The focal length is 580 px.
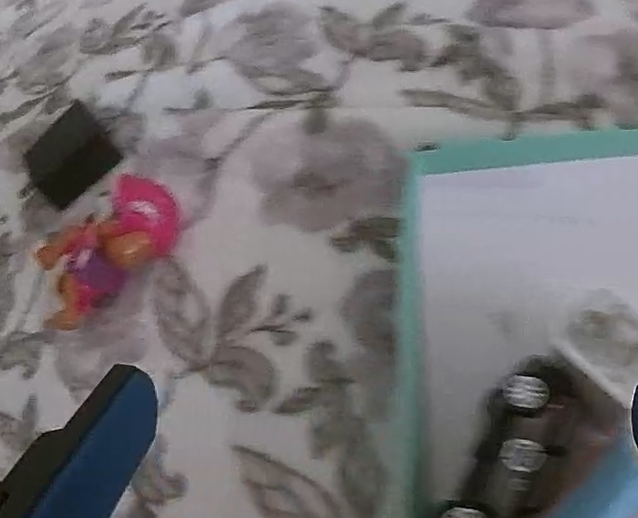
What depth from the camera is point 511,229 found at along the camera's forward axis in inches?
8.77

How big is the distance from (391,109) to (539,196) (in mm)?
81

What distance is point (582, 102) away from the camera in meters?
0.247

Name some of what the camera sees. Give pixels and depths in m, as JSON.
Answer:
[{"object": "black toy car", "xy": [511, 459], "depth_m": 0.156}, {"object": "teal-rimmed white tray", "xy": [408, 347], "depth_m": 0.186}, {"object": "adapter", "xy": [72, 156], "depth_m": 0.291}, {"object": "white plug", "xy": [609, 338], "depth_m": 0.152}]

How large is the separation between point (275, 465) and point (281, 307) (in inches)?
2.60

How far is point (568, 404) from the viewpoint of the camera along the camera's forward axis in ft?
0.530

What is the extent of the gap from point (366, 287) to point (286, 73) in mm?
141

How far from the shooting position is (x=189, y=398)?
0.232 meters

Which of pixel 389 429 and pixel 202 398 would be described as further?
pixel 202 398

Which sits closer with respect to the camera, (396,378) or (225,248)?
(396,378)

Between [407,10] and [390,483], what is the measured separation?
0.254 meters

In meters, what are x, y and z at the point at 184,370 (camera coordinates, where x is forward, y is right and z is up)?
(0.238, -0.058, -0.048)

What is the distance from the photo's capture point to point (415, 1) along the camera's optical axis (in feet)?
1.022

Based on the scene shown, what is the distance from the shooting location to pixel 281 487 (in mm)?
204

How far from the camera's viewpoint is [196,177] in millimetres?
290

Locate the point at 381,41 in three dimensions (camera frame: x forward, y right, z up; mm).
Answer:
(296, 33, 118)

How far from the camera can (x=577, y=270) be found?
0.207 metres

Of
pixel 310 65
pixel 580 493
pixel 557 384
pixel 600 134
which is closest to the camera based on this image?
pixel 580 493
